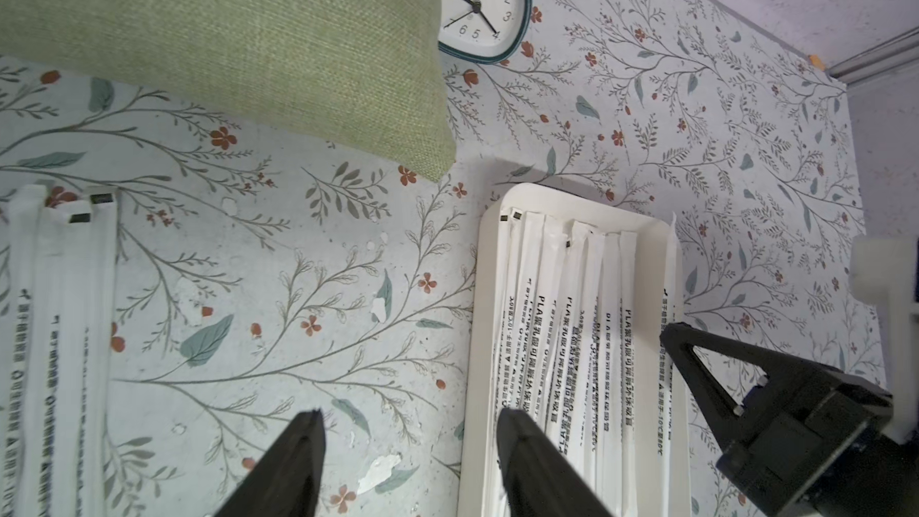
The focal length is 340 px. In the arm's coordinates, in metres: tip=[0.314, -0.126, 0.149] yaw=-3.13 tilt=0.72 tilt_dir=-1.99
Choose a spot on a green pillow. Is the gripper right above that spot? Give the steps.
Green pillow: at (281, 26)
Spot straight below the gripper: (346, 354)
Offset right in the picture ≈ -0.044 m
Offset up in the picture ≈ 0.139 m
Picture right, in the arm's axes = (cos(yaw), sin(yaw)) = (cos(-3.13), sin(-3.13)) = (-1.000, -0.012)
Picture up, in the arm's axes = (-sin(yaw), cos(yaw)) = (0.012, -1.000)
Move = offset right × picture right + offset up × picture up = -0.044 × (-1.000, -0.012) + 0.139 × (0.012, -1.000) = (0.046, -0.138) m
New position = tip + move = (0.314, -0.126) + (0.046, -0.138) = (0.360, -0.264) m
Distance to move = √(0.046² + (-0.138)²) = 0.145 m
Lined up (within 0.02 m)? 0.145 ≥ 0.02, so no
